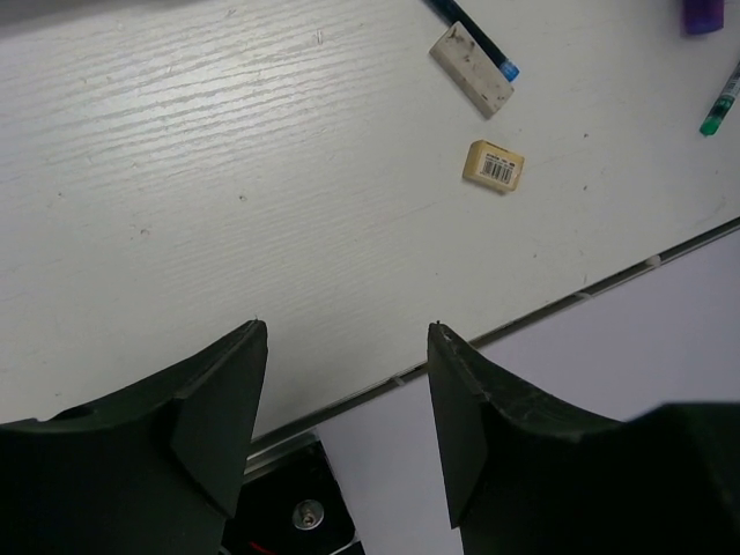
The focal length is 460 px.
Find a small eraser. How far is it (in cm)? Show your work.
Location: (456, 51)
Opposite edges: (443, 36), (503, 104)
Apparent size = √((503 − 443)² + (104 − 36)²) = 91 px
Physical size ≈ 5.3 cm
Distance = focal length × physical size ÷ apparent size = 460 × 5.3 ÷ 91 = 26.8 cm
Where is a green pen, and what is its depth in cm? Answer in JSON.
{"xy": [720, 109], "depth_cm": 32.7}
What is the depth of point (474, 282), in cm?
29.6
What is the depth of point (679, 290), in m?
0.343
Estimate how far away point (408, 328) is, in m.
0.287
